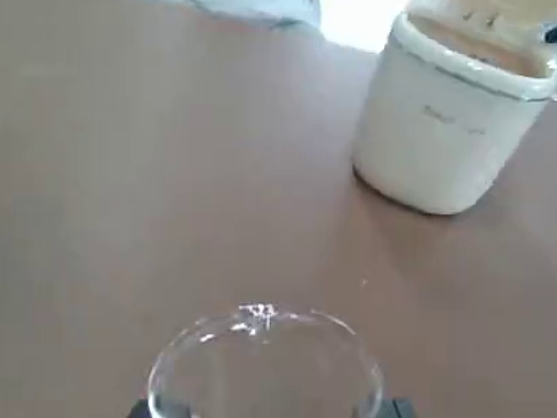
Prompt: Depth reading at point (372, 324)?
Response: approx. 33.6 centimeters

Prompt: Please tell me the depth of point (337, 232) as seen from the camera.
Response: approx. 39.9 centimeters

Prompt: closest to cam between point (74, 33) and point (39, 331)?
Response: point (39, 331)

Prompt: In three-dimensional space, how far apart are point (337, 232) and point (144, 254)?
Response: approx. 14.4 centimeters

Prompt: Assess if point (301, 206) is at a larger distance from the camera than point (42, 54).
Response: no

